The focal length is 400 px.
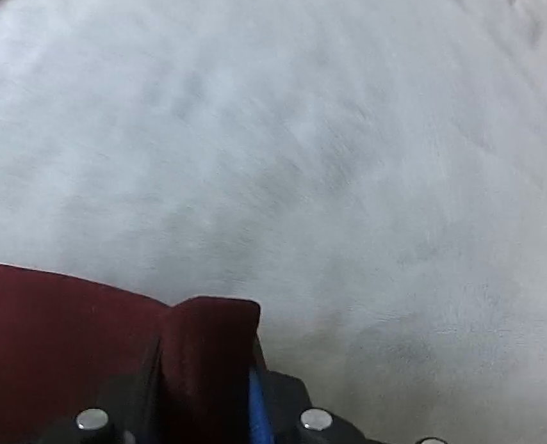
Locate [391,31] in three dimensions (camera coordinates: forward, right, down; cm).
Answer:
(26.8, 9.5, -14.4)

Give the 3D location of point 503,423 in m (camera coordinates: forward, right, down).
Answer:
(0.129, 0.101, 0.079)

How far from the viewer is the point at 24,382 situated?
0.444 ft

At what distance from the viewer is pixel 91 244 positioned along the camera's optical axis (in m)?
0.205

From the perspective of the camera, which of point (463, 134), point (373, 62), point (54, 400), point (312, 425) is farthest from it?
point (373, 62)

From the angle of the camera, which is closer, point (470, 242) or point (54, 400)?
point (54, 400)

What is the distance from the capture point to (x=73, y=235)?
21.0 cm

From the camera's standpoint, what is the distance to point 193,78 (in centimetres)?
26.9

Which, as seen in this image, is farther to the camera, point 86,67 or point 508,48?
point 86,67

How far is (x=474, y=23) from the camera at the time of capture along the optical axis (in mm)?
266

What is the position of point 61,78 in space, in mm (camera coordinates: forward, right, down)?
(308, -186, -137)

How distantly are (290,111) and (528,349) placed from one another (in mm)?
183

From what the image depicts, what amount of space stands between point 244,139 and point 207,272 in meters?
0.086

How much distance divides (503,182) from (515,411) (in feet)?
0.378

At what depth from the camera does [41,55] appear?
1.129ft

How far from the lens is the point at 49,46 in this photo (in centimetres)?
35.1

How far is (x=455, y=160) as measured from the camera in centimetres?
19.9

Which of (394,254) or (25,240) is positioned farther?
(25,240)

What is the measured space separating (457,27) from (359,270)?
22.5 centimetres

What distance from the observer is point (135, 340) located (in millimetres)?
145

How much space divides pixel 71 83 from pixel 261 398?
0.319 metres

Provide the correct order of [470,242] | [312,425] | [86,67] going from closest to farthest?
[312,425], [470,242], [86,67]

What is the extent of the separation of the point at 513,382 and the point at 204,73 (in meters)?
0.267
